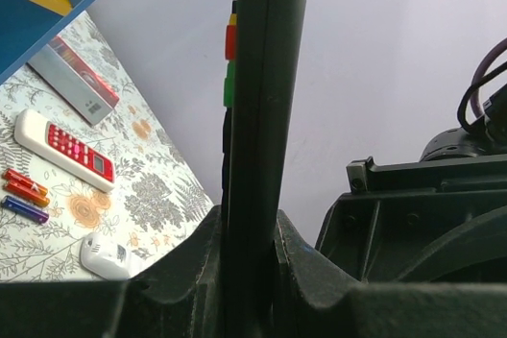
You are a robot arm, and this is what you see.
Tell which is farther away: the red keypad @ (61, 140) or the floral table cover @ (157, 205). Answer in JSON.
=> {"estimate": "floral table cover"}
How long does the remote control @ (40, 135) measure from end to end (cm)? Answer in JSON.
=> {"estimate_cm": 13.2}
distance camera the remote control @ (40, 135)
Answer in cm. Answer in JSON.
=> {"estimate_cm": 41.4}
